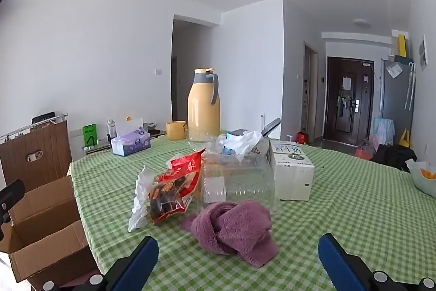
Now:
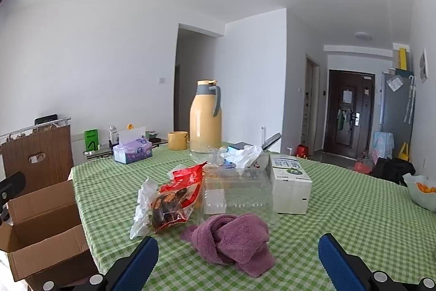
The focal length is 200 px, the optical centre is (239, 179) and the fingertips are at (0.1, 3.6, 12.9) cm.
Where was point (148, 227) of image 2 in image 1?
[146, 218]
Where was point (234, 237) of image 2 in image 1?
[235, 226]
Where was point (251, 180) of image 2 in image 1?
[251, 166]
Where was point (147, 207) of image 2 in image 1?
[145, 198]
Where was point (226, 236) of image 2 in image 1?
[227, 225]
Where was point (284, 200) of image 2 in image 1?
[286, 186]
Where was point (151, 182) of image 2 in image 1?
[148, 172]
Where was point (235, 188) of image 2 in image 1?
[235, 175]
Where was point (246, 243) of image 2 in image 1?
[247, 232]
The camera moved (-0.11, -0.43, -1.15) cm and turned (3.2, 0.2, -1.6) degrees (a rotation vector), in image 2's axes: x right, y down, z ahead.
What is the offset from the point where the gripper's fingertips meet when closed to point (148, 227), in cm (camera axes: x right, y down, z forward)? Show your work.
In image 1: (146, 218)
Lens distortion: too large to triangulate
Estimated depth ≈ 29.4 cm
Right of the camera ≈ -14.8 cm
Down from the camera ≈ 7.8 cm
From the fingertips = (right, down, depth) - fingertips = (-14.8, 7.8, 29.4) - (0.1, 3.6, 12.9) = (-14.9, 4.2, 16.5) cm
Would closing now pinch that exact spot? no
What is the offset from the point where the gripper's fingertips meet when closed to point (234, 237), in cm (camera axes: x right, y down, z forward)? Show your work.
In image 1: (235, 226)
Lens distortion: small
Corrected for the turn = (235, 226) rotated by (-3.2, -0.2, 1.6) degrees = (233, 238)
Disparity in x = 233 - 234 = -1 px, too small to triangulate
Estimated depth ≈ 22.1 cm
Right of the camera ≈ -0.6 cm
Down from the camera ≈ 6.6 cm
From the fingertips = (right, down, depth) - fingertips = (-0.6, 6.6, 22.1) - (0.1, 3.6, 12.9) = (-0.7, 3.0, 9.2) cm
Would closing now pinch that exact spot? no
